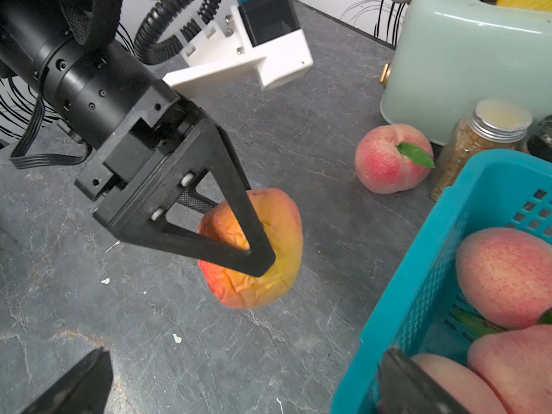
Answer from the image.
Q1. what correction lines the end effector up with the jar at [497, 124]? horizontal and vertical
Use a full sentence.
A1. In its own frame, the gripper should go toward the jar at [497, 124] by 21.8 cm right and 1.0 cm up.

Q2. Please state the horizontal and vertical adjustment that aligns the gripper's axis with the toaster. Use a full sentence.
A2. Centering the claw on the toaster means moving it 22.0 cm right and 6.0 cm up.

Q3. How far across, left or right, is the pink peach at [386, 170] from the jaws? Use a full sentence.
A3. With respect to the gripper tips, the lateral displacement of the pink peach at [386, 170] is 14.9 cm right.

Q4. By how much, and which way, is the green leaf at [412, 151] off to the side of the gripper? Use a full sentence.
A4. To be in line with the green leaf at [412, 151], the fingertips should slide 17.5 cm right.

Q5. How far past the fingertips, in the pointing direction, is the green leaf at [412, 151]? Use a full sentence.
A5. For the fingertips to be even with the green leaf at [412, 151], the arm must advance 22.0 cm.

